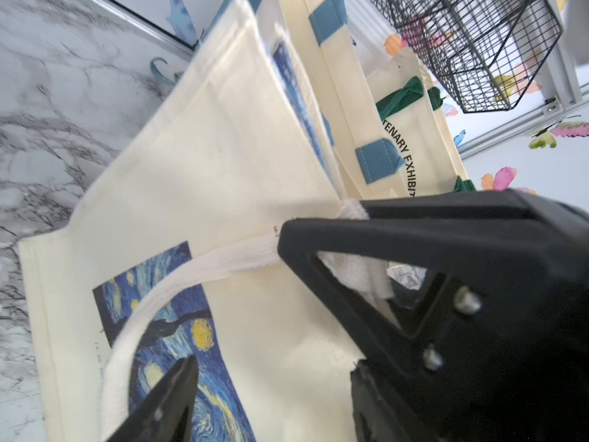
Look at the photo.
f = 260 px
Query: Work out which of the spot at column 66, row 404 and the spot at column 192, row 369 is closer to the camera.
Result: the spot at column 192, row 369
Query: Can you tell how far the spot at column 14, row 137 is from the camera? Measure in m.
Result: 0.243 m
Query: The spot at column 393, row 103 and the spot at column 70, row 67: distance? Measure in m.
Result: 0.454 m
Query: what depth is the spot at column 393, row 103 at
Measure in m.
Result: 0.429 m
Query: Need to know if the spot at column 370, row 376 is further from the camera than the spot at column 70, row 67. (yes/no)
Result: no
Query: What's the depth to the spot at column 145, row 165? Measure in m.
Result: 0.142 m
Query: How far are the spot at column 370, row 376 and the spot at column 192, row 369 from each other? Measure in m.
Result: 0.059 m
